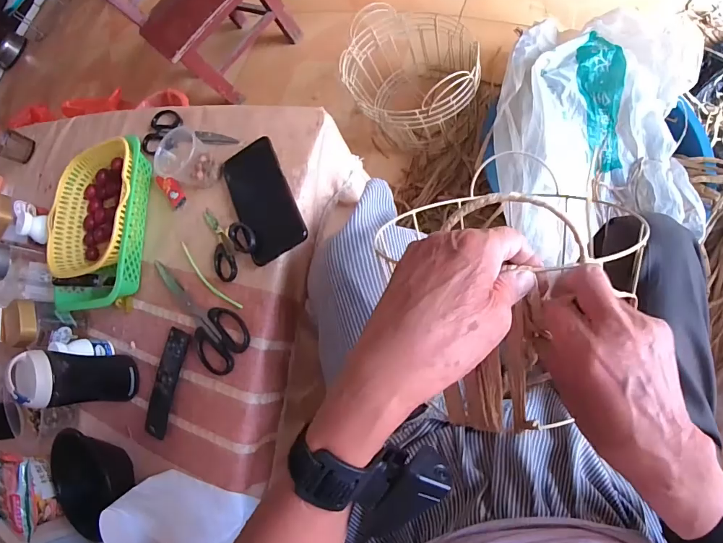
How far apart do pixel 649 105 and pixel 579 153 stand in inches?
7.23

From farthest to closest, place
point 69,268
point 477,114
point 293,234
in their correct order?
point 477,114 > point 69,268 > point 293,234

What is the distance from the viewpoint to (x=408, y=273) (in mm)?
261

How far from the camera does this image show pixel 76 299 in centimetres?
58.2

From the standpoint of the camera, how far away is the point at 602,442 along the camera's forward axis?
0.753 ft

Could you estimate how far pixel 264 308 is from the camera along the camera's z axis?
20.66 inches

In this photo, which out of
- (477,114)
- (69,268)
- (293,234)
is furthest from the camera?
(477,114)

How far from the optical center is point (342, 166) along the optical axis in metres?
0.610

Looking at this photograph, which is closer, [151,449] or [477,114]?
[151,449]

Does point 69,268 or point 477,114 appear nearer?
point 69,268

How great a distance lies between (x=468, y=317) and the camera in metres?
0.231

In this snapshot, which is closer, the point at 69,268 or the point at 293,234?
the point at 293,234

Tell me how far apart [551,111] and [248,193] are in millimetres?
489

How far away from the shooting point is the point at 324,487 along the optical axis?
222 millimetres

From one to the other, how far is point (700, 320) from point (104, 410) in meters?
0.806

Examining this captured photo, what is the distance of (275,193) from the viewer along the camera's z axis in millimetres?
535

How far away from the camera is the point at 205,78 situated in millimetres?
1030

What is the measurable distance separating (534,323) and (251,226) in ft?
1.193

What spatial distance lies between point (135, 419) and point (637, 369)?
62.6 centimetres

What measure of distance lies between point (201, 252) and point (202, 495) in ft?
1.021

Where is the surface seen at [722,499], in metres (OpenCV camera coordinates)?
(0.241, 0.152, 0.196)

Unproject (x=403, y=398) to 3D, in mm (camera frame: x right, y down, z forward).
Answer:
(21, 64, 217)

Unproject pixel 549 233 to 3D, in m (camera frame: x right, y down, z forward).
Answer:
(0.278, -0.062, 0.622)
